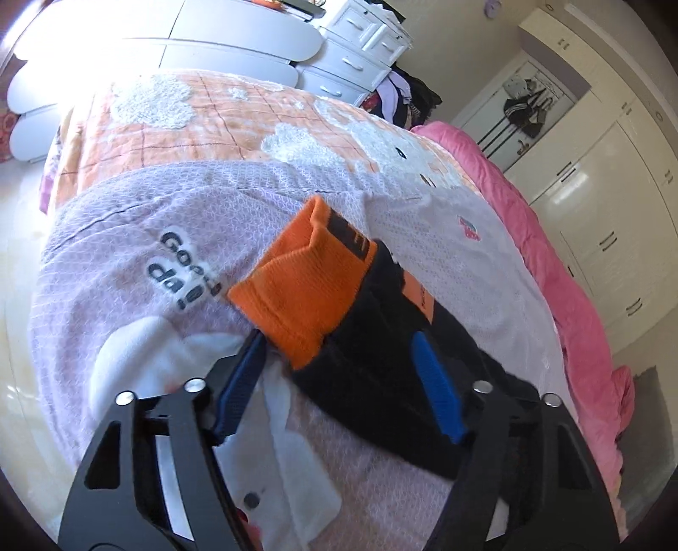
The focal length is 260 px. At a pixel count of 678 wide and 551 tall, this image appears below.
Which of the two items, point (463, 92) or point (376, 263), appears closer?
point (376, 263)

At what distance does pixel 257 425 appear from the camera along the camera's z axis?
0.311 feet

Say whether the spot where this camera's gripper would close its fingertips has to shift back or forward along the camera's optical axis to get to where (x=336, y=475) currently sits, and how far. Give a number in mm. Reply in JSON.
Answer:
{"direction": "back", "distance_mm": 33}

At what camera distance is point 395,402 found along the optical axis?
0.410 ft

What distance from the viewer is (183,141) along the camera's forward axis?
0.531 ft

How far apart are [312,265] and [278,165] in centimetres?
11.1

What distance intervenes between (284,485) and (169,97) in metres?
0.328

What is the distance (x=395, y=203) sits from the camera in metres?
0.275

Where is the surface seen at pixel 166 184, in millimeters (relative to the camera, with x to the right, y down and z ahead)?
(-105, -52, 127)

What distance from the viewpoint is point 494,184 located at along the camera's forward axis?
0.661 m

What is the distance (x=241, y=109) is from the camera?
0.776ft

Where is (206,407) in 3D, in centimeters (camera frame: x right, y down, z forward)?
(-4.1, 4.2, 6.5)

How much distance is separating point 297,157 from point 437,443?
25.7 centimetres

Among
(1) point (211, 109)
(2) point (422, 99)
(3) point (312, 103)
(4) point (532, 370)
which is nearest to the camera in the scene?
(1) point (211, 109)

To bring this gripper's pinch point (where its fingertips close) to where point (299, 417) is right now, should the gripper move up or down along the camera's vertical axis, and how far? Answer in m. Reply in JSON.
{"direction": "down", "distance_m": 0.033}

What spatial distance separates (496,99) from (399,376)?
3540 millimetres

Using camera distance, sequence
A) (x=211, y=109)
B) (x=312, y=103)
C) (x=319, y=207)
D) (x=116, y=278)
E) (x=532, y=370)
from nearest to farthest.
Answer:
(x=116, y=278) → (x=319, y=207) → (x=211, y=109) → (x=532, y=370) → (x=312, y=103)

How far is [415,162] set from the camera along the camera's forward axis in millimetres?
455

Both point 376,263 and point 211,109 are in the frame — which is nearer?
point 376,263

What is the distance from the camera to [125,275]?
9.0 centimetres

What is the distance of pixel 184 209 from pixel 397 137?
0.473m

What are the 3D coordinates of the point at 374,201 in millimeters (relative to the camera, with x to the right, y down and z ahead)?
(35, -69, 252)

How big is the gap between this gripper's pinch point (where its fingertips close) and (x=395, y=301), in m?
0.050

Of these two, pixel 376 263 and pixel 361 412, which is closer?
pixel 361 412

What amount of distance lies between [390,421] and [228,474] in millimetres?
85

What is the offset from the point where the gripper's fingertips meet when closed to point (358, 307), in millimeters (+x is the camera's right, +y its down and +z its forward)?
(11, -14, 13)

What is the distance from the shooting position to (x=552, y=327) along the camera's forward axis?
438 millimetres
